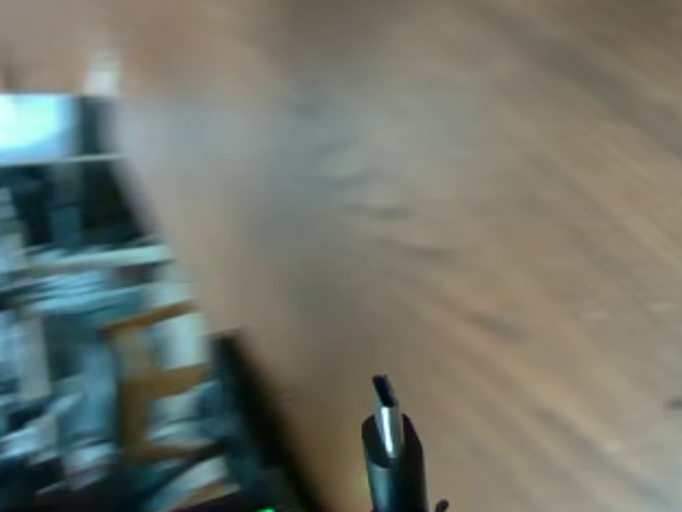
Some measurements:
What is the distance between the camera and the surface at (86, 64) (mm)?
775 mm

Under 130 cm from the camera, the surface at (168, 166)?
yes

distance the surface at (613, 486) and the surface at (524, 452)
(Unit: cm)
4 cm

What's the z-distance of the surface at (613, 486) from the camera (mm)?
206 mm

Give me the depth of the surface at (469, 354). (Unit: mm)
265 mm

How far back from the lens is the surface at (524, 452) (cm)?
24 cm

